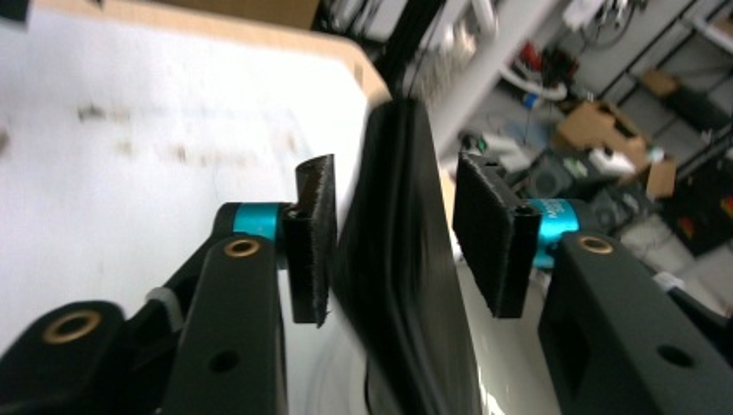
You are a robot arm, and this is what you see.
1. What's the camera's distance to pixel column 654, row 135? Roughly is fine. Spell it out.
two hundred fifty-three centimetres
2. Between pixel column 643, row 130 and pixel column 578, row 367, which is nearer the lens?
pixel column 578, row 367
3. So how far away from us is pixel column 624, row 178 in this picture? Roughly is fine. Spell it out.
one hundred fifty-one centimetres
